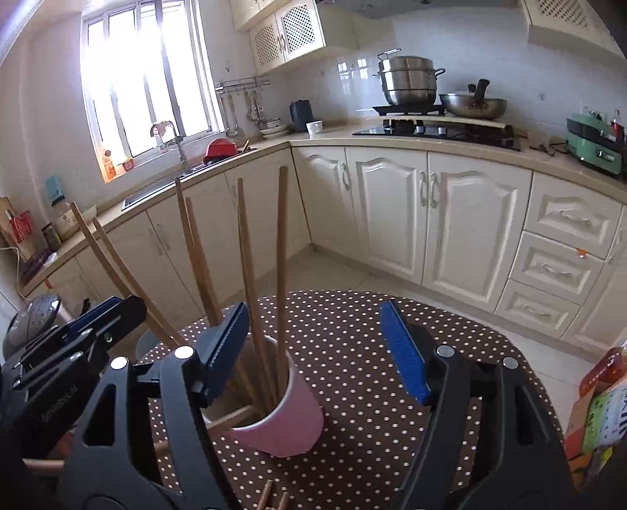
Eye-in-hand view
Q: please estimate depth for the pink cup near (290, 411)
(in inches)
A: 4.9
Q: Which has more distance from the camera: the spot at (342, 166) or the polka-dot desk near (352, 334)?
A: spot at (342, 166)
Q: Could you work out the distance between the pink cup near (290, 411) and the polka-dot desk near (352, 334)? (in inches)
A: 6.5
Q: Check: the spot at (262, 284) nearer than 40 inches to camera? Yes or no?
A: No
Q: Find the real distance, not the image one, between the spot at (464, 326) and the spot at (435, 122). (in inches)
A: 36.8
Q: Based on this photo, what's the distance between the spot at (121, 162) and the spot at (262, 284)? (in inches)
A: 50.4
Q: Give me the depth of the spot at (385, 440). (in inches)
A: 6.3
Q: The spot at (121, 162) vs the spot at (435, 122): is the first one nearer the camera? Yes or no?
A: No
